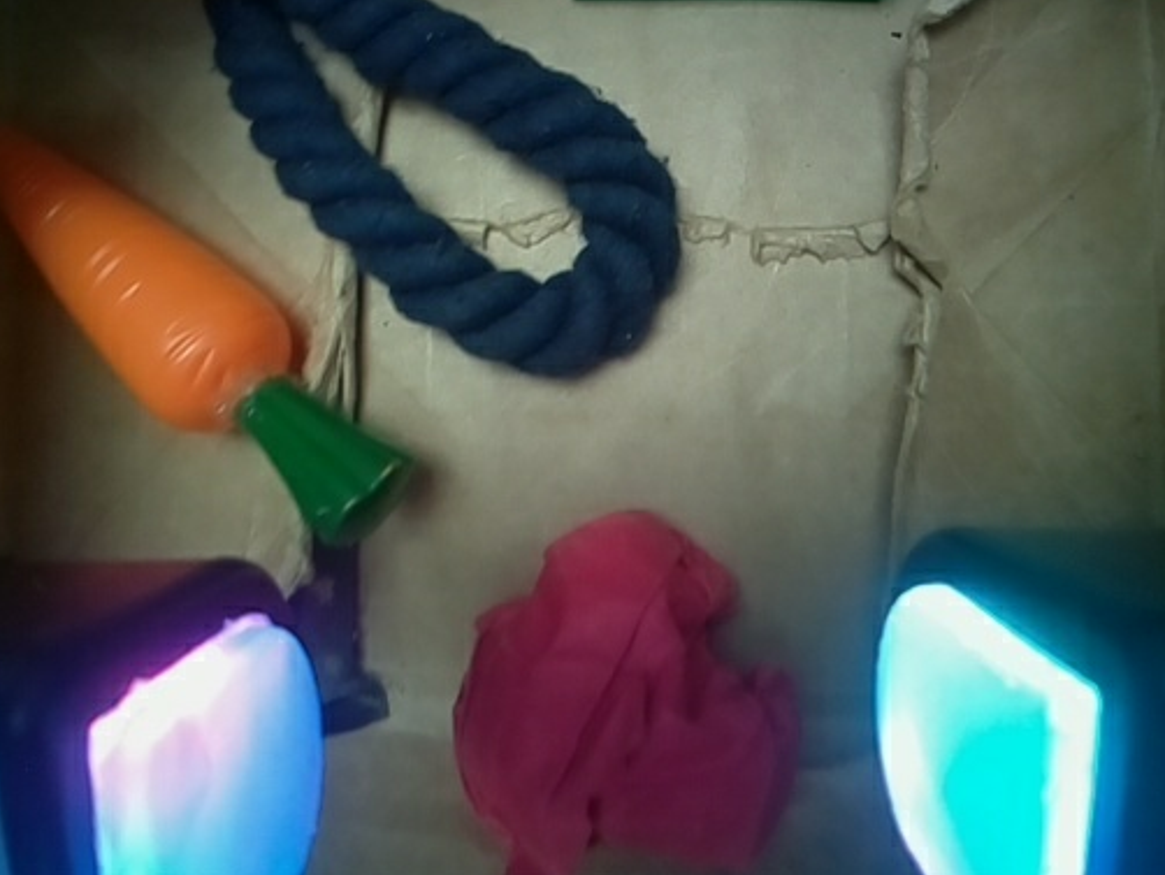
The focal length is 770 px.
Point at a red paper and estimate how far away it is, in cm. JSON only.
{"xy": [606, 727], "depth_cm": 10.6}
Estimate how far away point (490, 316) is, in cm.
13.4
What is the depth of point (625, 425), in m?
0.147
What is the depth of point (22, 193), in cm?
14.6
